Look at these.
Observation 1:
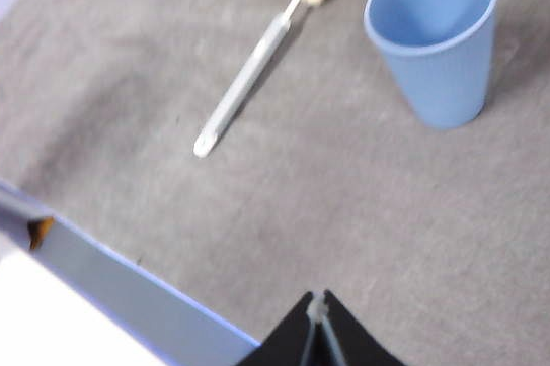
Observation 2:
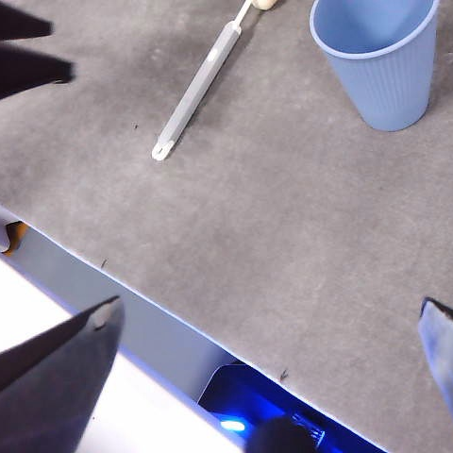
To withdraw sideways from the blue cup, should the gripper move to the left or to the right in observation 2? left
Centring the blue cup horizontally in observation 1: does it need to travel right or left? left
